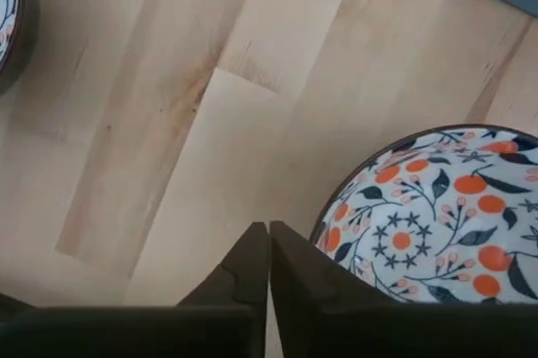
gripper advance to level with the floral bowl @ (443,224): 58 mm
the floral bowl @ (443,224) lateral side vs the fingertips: right
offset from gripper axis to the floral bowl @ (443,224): right 96 mm; down 27 mm
